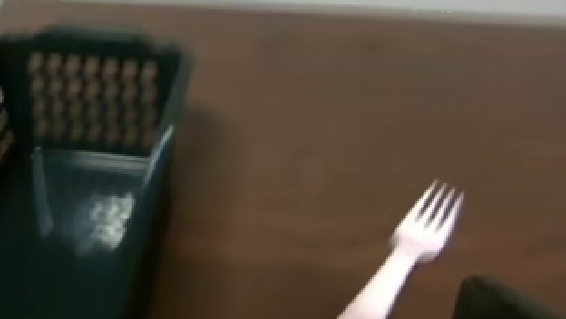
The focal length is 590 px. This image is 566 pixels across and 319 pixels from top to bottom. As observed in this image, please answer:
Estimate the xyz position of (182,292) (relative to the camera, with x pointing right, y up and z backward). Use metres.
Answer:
(-0.052, -0.068, -0.305)

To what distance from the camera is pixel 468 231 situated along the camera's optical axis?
1.207ft

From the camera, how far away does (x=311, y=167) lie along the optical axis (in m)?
0.40

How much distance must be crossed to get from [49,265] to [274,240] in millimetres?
125

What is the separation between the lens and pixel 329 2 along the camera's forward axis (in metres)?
0.60

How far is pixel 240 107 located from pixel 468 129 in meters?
0.17

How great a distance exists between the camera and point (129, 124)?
361 millimetres

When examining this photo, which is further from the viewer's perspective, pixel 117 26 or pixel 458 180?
pixel 117 26

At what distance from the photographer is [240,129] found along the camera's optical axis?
426 millimetres

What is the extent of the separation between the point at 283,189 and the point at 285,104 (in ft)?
0.33

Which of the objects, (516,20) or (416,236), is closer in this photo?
(416,236)

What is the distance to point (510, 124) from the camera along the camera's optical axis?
1.523 feet

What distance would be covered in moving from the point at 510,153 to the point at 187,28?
0.967 feet

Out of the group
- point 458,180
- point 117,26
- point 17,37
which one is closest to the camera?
point 17,37

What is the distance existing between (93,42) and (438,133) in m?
0.25

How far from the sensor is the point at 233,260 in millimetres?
328

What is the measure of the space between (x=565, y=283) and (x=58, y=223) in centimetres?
27.3

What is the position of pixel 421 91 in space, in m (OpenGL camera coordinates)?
(0.107, 0.055, -0.492)

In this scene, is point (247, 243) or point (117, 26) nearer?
point (247, 243)

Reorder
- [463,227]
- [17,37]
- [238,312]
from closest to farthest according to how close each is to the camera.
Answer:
[238,312] < [17,37] < [463,227]

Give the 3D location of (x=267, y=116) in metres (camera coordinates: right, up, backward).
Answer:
(-0.013, 0.032, -0.443)

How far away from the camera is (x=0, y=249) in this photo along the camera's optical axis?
307mm

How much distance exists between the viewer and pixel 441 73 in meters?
0.52
